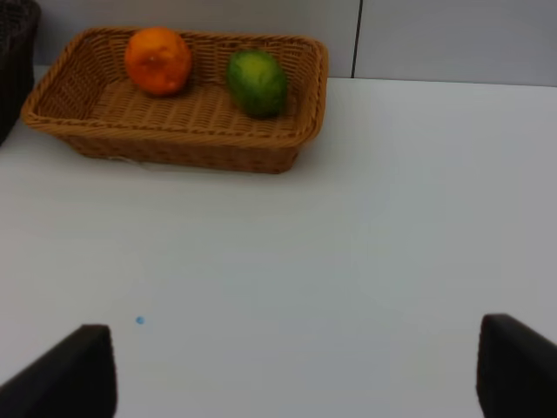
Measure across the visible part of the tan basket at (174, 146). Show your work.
Real size ≈ 29.4 cm
Opposite edges: (33, 89), (324, 107)
Size in pixels = √((324 - 33)² + (107 - 89)²) = 292 px
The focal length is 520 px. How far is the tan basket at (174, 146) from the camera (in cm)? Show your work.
Depth = focal length × real size / size in pixels = 520 × 29.4 / 292 = 52.4 cm
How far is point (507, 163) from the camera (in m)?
0.549
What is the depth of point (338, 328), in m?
0.416
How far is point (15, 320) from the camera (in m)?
0.431
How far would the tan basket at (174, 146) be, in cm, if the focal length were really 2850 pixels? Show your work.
Depth = focal length × real size / size in pixels = 2850 × 29.4 / 292 = 287.0 cm
